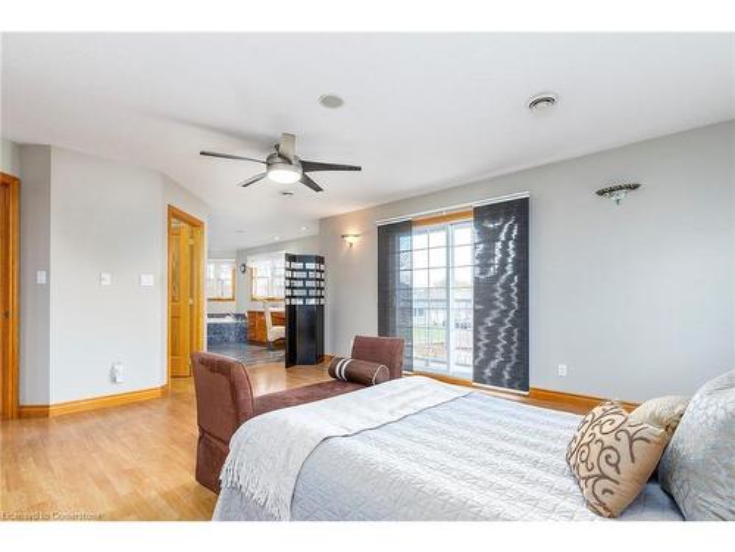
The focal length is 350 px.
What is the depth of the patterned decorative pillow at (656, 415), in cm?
121.0
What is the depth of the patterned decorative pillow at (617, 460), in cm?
97.0
